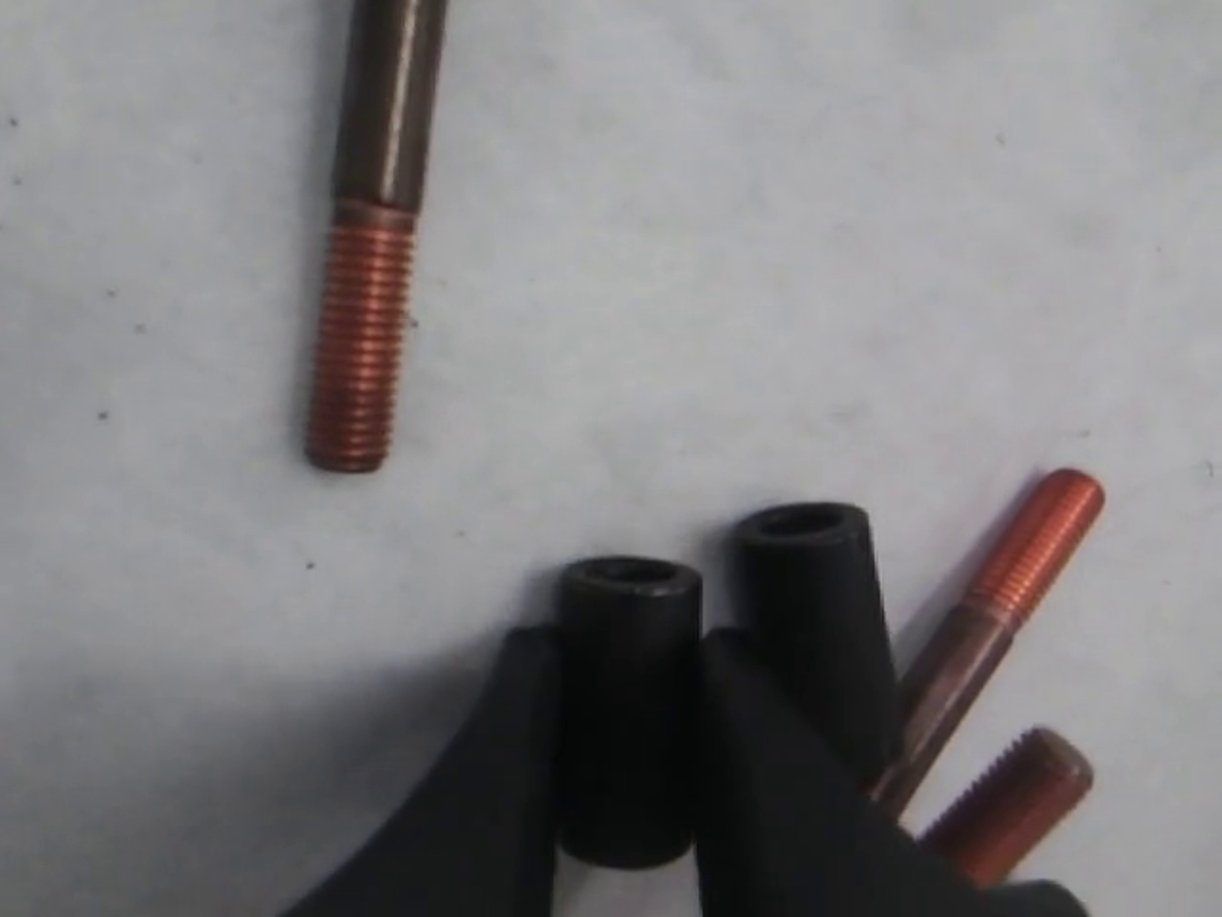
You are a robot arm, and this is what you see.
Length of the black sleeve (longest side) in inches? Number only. 1.4
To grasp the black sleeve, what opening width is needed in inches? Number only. 0.5
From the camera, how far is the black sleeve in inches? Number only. 4.1
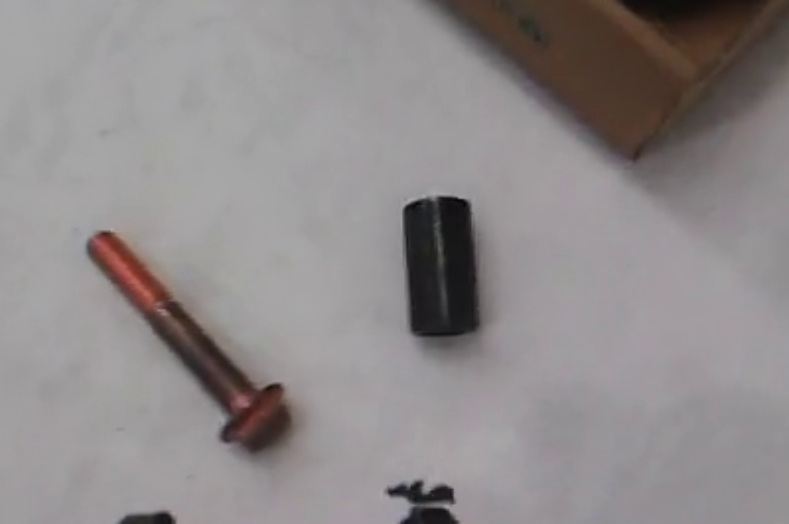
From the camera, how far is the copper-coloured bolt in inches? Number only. 9.4
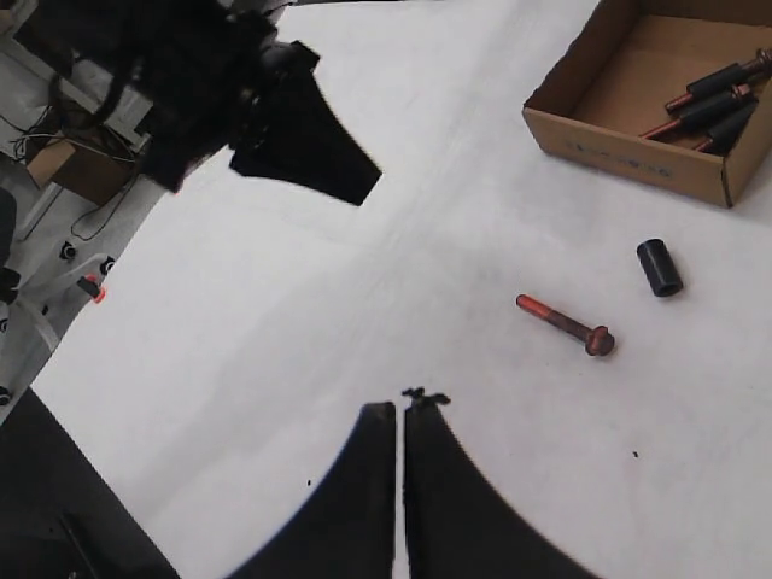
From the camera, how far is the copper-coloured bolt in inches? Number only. 15.6
